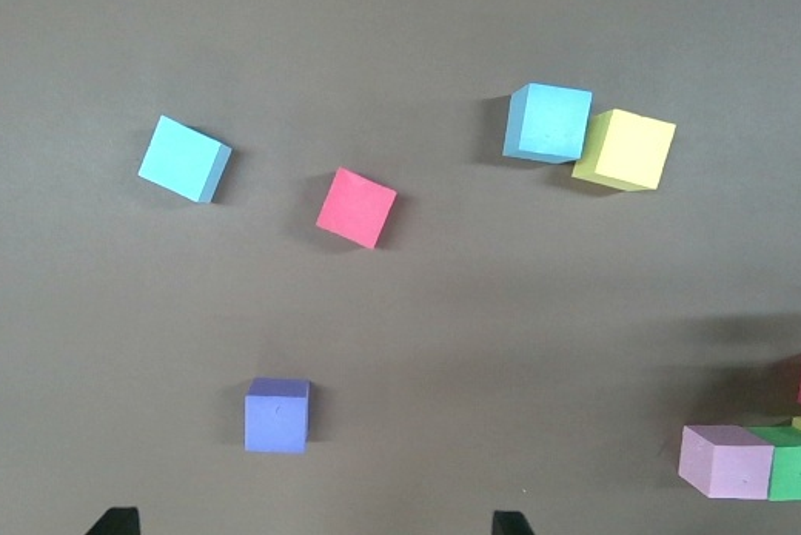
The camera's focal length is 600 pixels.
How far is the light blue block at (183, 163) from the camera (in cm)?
54.5
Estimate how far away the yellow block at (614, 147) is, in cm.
54.1
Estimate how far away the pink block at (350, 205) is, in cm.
56.2
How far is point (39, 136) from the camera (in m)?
0.601
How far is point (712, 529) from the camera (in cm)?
69.3
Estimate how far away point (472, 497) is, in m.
0.680
